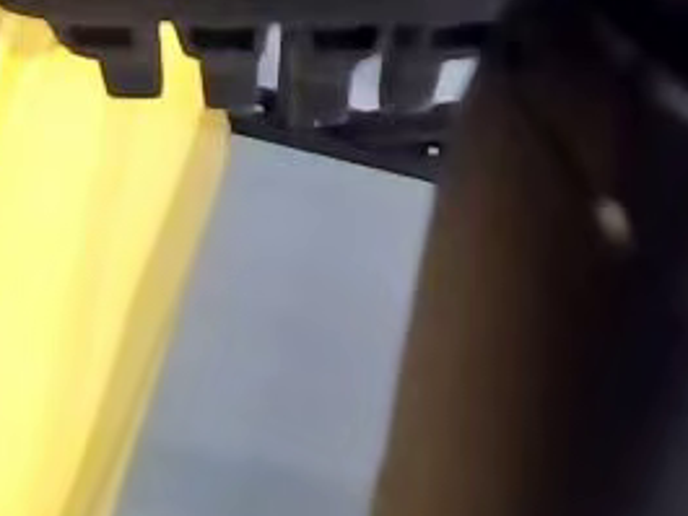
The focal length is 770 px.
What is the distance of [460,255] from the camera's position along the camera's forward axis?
0.197ft

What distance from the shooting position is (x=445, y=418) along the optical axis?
0.06 m

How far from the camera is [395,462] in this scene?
0.239ft

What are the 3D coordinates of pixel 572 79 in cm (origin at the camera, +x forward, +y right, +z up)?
(4.9, 1.5, 1.1)

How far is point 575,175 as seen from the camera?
1.96 inches

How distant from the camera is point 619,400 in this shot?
2.02 inches

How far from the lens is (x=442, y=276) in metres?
0.06

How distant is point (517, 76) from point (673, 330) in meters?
0.02

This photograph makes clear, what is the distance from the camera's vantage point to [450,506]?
2.53 inches

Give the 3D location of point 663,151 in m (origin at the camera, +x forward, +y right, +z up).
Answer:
(0.046, 0.018, 0.006)

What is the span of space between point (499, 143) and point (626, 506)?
25mm

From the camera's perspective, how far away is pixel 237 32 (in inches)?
3.56

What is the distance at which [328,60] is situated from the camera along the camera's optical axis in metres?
0.09

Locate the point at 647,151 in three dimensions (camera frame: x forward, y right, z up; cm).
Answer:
(4.6, 1.8, 0.6)
